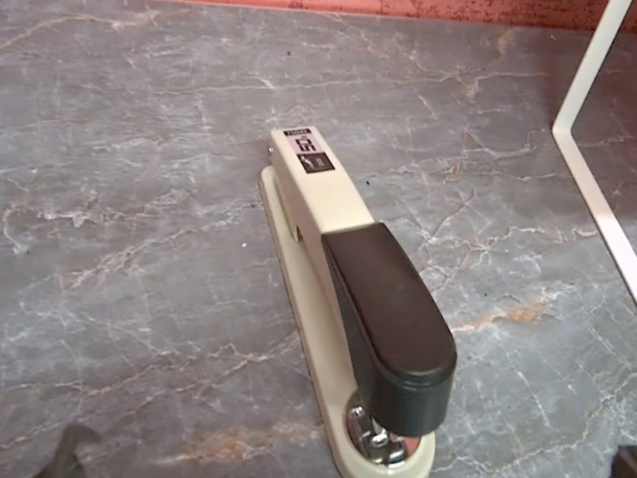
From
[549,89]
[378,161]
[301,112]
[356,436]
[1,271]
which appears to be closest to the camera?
[356,436]

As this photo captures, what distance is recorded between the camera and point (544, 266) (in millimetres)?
258

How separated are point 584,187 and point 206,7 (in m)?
0.28

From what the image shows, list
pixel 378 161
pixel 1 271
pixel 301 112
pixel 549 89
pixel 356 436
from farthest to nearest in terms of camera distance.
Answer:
pixel 549 89, pixel 301 112, pixel 378 161, pixel 1 271, pixel 356 436

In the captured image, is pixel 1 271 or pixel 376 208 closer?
pixel 1 271

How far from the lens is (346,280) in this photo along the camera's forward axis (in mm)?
174

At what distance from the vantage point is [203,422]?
202 millimetres

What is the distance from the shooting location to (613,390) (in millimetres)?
221

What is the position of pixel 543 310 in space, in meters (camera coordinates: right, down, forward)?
(0.104, 0.030, 0.242)

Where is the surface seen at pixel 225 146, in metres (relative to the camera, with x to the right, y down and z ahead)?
(-0.051, -0.049, 0.291)

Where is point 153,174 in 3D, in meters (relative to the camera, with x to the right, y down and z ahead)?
(-0.084, -0.033, 0.274)

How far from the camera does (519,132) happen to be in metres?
0.32

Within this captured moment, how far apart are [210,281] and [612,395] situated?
0.574ft

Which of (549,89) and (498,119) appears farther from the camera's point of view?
(549,89)

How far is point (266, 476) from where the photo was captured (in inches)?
7.58

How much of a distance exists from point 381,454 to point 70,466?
11.6cm

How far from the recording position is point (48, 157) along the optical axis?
0.905 ft

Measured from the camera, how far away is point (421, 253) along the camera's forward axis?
0.26 m

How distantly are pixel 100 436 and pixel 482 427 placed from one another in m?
0.14

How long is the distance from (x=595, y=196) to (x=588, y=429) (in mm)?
131

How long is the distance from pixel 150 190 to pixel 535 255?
19.5 cm

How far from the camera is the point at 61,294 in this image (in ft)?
0.75

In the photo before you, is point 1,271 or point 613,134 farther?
point 613,134
